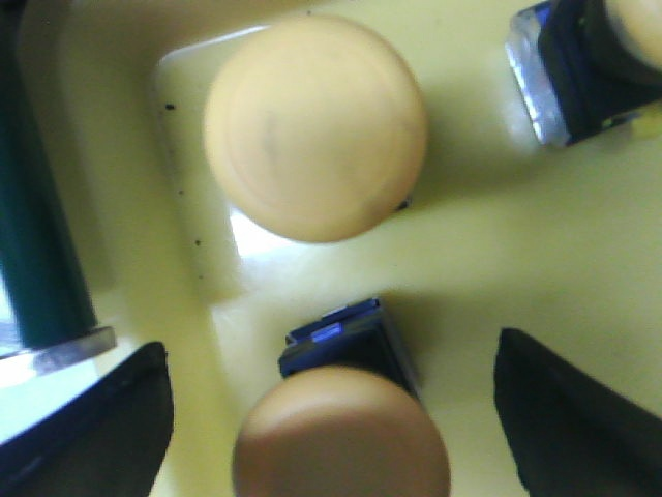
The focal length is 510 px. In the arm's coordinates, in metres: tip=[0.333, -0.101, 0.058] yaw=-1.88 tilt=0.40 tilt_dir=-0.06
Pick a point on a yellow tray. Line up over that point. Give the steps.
Yellow tray: at (497, 259)
Spot straight below the gripper: (340, 376)
Offset right in the picture ~ 0.045 m
Offset up in the picture ~ 0.025 m
Picture right, in the arm's axes = (cos(yaw), sin(yaw)) = (cos(-1.88), sin(-1.88)) = (-0.304, -0.953)
Picture up, in the arm's axes = (-sin(yaw), cos(yaw)) = (0.953, -0.304)
Move = offset right * picture right + offset up * picture up = 0.045 * (-0.304, -0.953) + 0.025 * (0.953, -0.304) = (0.010, -0.050) m
New position = tip + move = (0.333, -0.101) + (0.010, -0.050) = (0.343, -0.151) m
Distance to move = sqrt(0.010**2 + (-0.050)**2) = 0.051 m
Lined up already (within 0.02 m)? 0.051 >= 0.02, so no
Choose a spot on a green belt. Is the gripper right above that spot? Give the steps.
Green belt: at (37, 237)
Spot straight below the gripper: (340, 376)
Offset right in the picture ~ -0.060 m
Offset up in the picture ~ 0.032 m
Picture right, in the arm's axes = (cos(yaw), sin(yaw)) = (cos(-1.88), sin(-1.88)) = (-0.304, -0.953)
Picture up, in the arm's axes = (-sin(yaw), cos(yaw)) = (0.953, -0.304)
Move = offset right * picture right + offset up * picture up = -0.060 * (-0.304, -0.953) + 0.032 * (0.953, -0.304) = (0.049, 0.047) m
New position = tip + move = (0.333, -0.101) + (0.049, 0.047) = (0.382, -0.054) m
Distance to move = sqrt(0.049**2 + 0.047**2) = 0.068 m
Lined up (within 0.02 m)? 0.068 >= 0.02, so no
